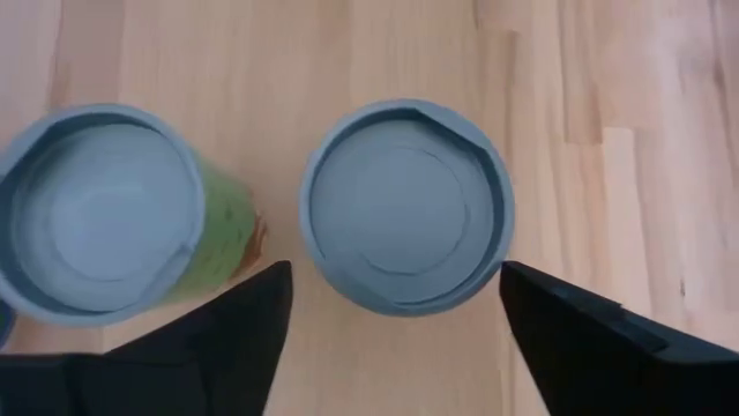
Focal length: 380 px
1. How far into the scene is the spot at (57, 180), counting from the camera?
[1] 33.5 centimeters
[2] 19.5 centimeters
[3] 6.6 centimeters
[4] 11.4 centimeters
[4]
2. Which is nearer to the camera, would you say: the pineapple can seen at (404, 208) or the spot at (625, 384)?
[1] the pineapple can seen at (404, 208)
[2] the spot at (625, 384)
[2]
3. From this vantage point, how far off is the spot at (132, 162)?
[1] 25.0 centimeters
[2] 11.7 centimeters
[2]
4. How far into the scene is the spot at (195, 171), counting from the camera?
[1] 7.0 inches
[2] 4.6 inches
[2]
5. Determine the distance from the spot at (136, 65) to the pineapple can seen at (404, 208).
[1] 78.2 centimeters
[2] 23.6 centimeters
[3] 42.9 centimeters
[2]
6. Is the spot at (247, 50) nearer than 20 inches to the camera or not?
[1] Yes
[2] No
[1]
